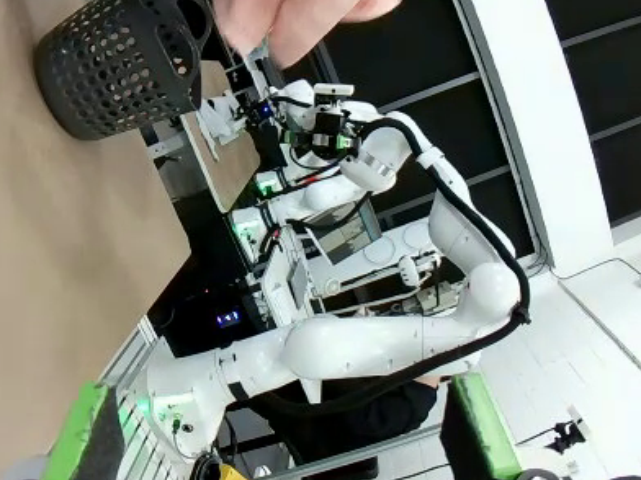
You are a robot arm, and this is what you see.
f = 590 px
<question>Please determine whether the basket located at x=116, y=56 is closer to the camera than point x=396, y=340.</question>
<answer>Yes.</answer>
<question>Please determine whether point x=242, y=244 is closer to the camera than point x=548, y=57.</question>
<answer>Yes.</answer>
<question>Please determine whether point x=520, y=131 is closer to the camera than point x=358, y=278.</question>
<answer>No.</answer>
<question>Please determine whether point x=442, y=23 is closer to the camera than point x=116, y=384.</question>
<answer>No.</answer>
<question>Estimate the real-world distance between point x=396, y=340 and the basket located at x=116, y=56. No need to be exact.</question>
<answer>Roughly 0.6 m in a straight line.</answer>
